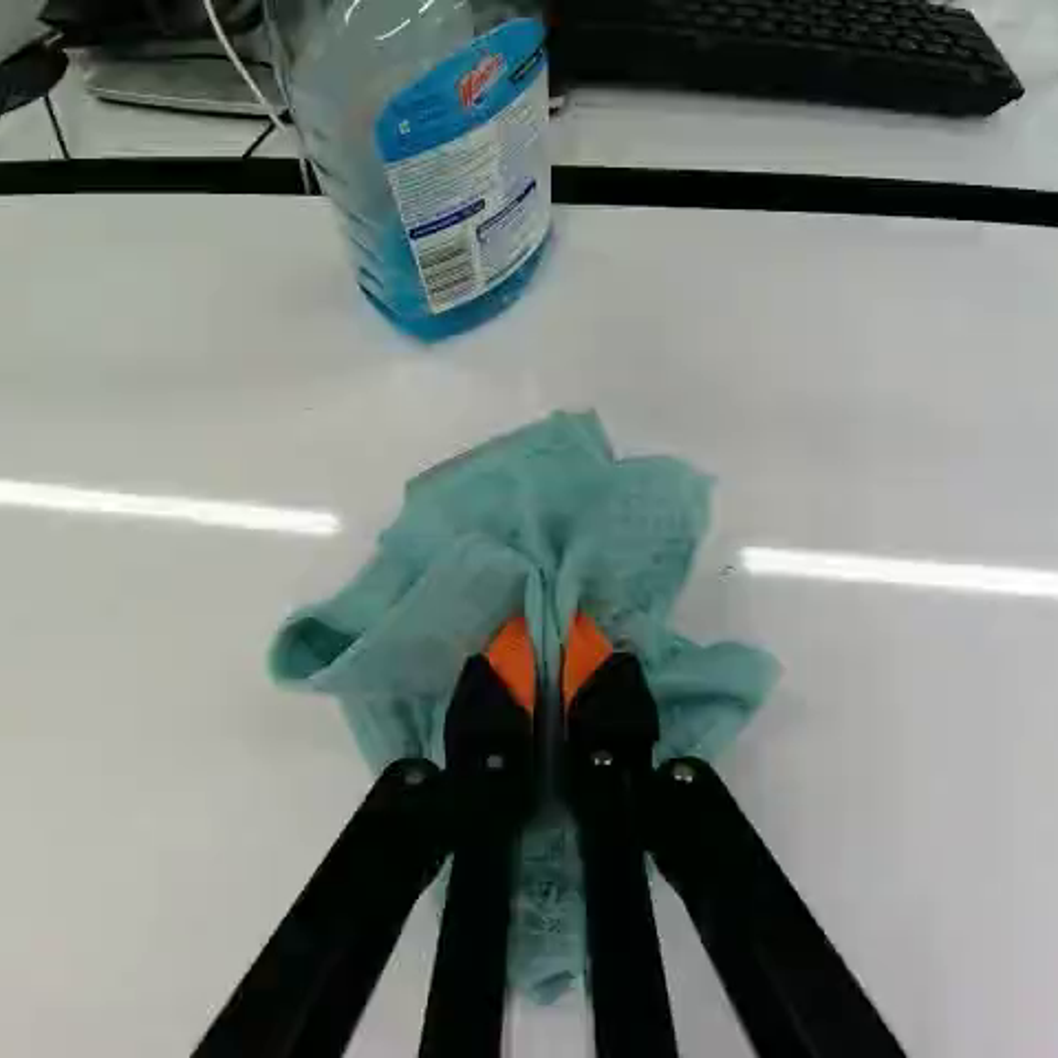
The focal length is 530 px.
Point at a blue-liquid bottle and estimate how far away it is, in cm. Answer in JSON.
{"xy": [419, 98], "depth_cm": 18.8}
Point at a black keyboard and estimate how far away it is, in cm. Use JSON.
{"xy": [913, 56], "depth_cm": 32.7}
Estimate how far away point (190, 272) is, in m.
0.30
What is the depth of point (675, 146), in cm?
33.5
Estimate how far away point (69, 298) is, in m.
0.30
